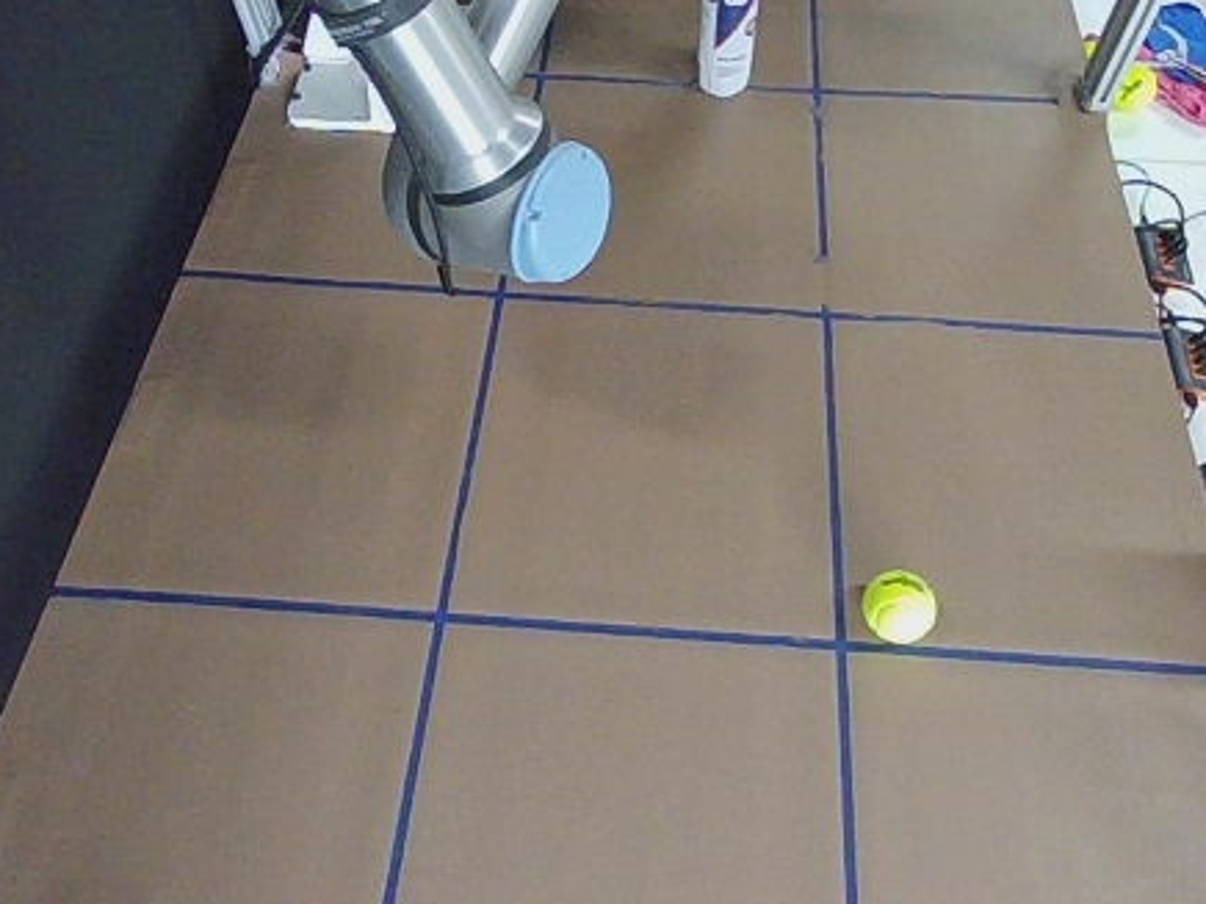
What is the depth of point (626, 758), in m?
0.95
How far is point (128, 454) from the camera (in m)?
1.13
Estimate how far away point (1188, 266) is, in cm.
138.1
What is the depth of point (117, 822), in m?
0.92
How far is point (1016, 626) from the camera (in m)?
1.02
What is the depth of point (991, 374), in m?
1.19
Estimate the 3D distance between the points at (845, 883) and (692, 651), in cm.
23.9
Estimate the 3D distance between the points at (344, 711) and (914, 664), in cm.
55.2
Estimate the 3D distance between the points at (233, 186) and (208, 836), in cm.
79.6
